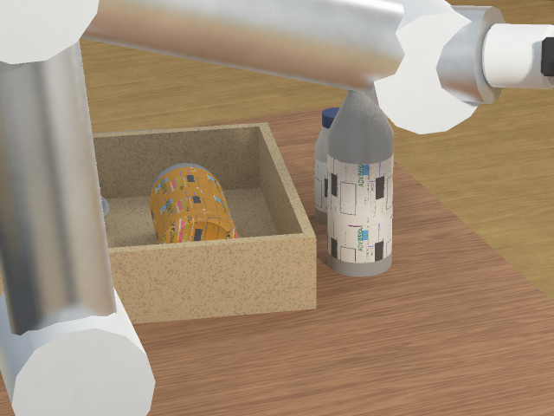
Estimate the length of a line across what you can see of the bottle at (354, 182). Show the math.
Actual size ≈ 6.3 cm
Endpoints: (327, 182), (392, 183)
Apparent size = √((392 - 327)² + (183 - 182)²) = 65 px
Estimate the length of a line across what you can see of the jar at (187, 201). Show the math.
Actual size ≈ 8.0 cm
Endpoints: (149, 205), (225, 199)
Apparent size = √((225 - 149)² + (205 - 199)²) = 76 px
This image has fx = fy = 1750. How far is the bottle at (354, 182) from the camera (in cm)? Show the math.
Distance = focal length · actual size / apparent size = 1750 · 6.3 / 65 = 169.6 cm
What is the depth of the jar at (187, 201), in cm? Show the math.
Distance = focal length · actual size / apparent size = 1750 · 8.0 / 76 = 184.2 cm
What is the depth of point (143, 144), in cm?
187.6
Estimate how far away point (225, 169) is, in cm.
190.2
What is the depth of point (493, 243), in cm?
334.3
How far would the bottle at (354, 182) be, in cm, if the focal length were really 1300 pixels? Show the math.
Distance = focal length · actual size / apparent size = 1300 · 6.3 / 65 = 126.0 cm
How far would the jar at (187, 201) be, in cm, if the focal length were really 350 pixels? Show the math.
Distance = focal length · actual size / apparent size = 350 · 8.0 / 76 = 36.8 cm
